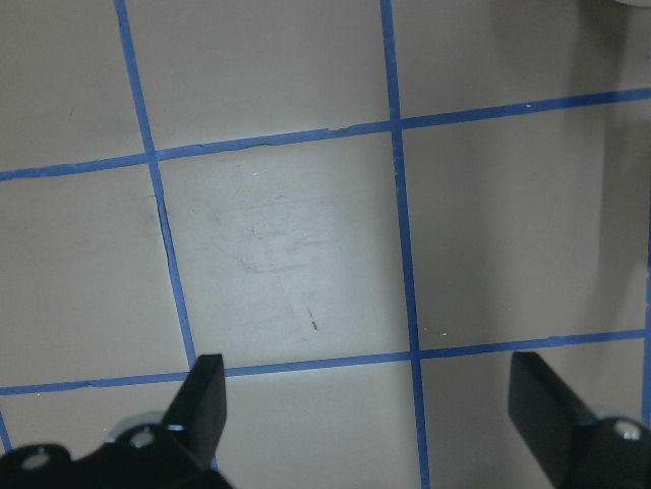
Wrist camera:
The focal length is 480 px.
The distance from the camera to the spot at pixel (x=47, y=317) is 50.9 centimeters.
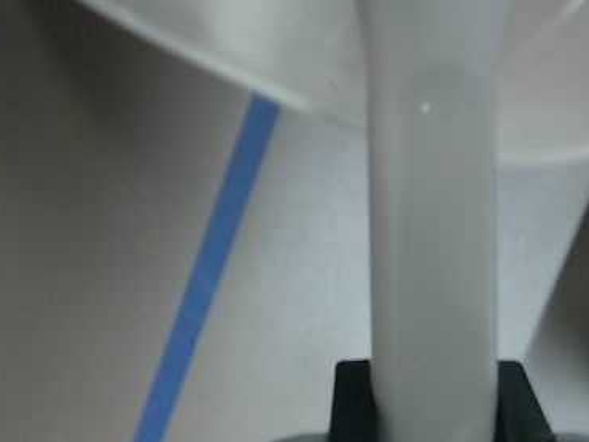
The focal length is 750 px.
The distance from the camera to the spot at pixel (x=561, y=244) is 30.4 centimeters.
